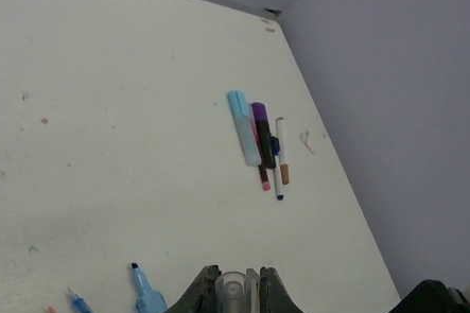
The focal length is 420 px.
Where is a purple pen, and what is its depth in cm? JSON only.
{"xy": [258, 107], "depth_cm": 63.2}
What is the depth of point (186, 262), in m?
0.45
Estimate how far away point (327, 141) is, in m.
0.78
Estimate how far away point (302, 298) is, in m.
0.56
